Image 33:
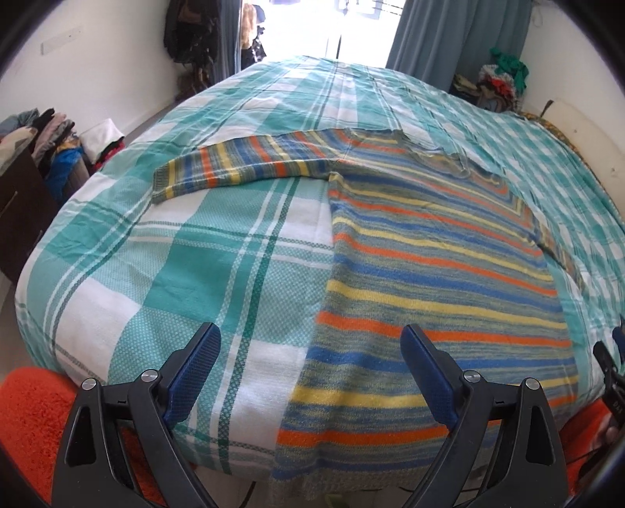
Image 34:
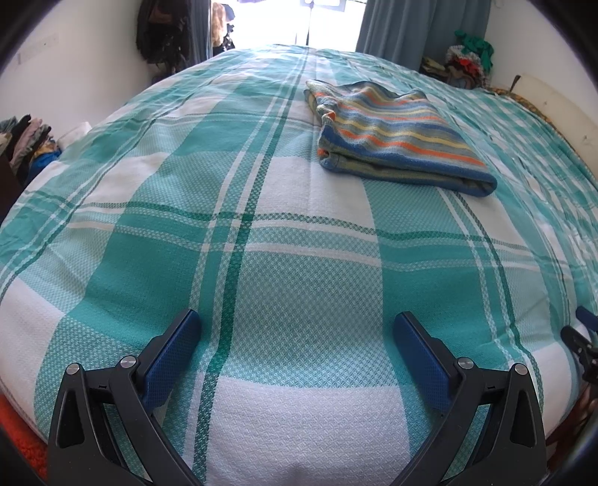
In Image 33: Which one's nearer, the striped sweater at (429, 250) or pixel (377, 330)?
Pixel (377, 330)
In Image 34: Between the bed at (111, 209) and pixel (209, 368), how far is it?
~13.5 cm
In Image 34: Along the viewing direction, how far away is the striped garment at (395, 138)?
~18.4 cm
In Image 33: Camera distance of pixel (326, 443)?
~11.1 cm
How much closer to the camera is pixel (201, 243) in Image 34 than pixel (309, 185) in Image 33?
17.0 cm
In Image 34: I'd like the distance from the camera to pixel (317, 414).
~7.0 cm
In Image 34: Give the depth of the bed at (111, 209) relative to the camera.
~12.8 cm
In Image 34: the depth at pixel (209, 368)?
~8.0 cm
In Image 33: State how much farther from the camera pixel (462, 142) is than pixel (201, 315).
~34.2 cm
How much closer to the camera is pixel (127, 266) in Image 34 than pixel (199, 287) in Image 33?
7.6 cm
